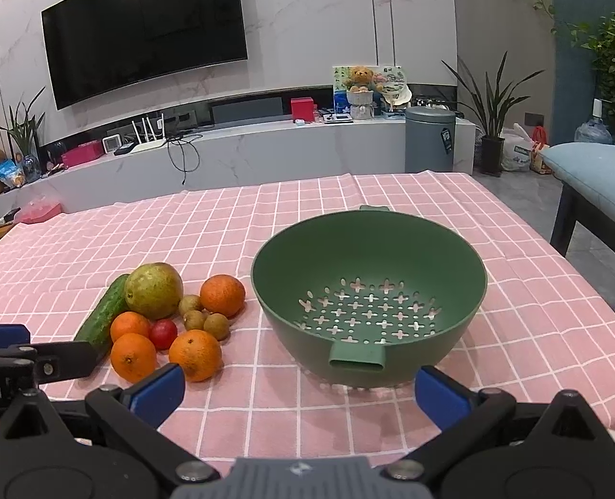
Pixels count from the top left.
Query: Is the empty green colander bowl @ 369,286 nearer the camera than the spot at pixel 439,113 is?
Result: yep
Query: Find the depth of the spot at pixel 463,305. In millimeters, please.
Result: 289 mm
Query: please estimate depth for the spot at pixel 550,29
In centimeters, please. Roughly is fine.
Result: 161 cm
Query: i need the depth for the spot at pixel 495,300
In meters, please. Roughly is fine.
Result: 0.35 m
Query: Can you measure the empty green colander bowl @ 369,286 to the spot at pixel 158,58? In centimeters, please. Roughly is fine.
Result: 189 cm
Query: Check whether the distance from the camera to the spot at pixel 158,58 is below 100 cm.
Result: nope
